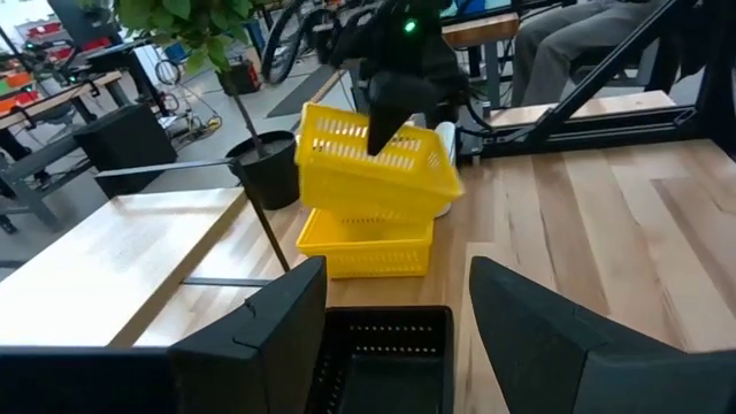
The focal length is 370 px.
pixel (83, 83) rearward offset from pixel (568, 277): 277.3cm
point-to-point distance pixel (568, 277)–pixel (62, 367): 41.9cm
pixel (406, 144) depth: 39.8cm
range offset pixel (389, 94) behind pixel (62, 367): 30.3cm
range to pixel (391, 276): 44.0cm
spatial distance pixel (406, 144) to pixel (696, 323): 30.1cm
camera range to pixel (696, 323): 30.9cm
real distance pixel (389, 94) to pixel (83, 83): 387.3cm
